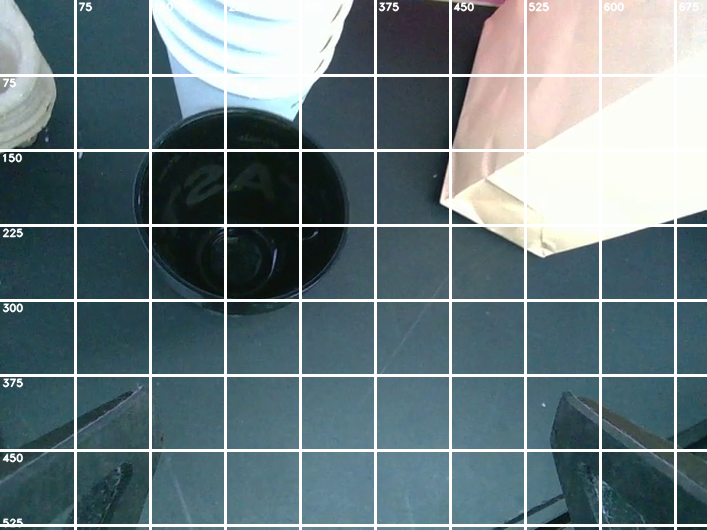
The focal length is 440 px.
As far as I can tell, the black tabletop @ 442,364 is 321 mm from the camera.
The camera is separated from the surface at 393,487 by 286 mm.
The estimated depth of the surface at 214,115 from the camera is 184 mm.
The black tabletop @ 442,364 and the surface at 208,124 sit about 229 mm from each other.
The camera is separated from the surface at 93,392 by 244 mm.
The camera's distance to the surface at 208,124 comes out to 187 mm.
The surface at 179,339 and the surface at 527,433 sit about 261 mm from each other.
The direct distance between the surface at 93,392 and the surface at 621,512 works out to 259 mm.
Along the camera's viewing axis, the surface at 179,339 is 266 mm out.
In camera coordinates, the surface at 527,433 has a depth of 329 mm.
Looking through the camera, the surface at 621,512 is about 78 mm away.
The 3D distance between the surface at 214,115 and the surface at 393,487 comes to 250 mm.
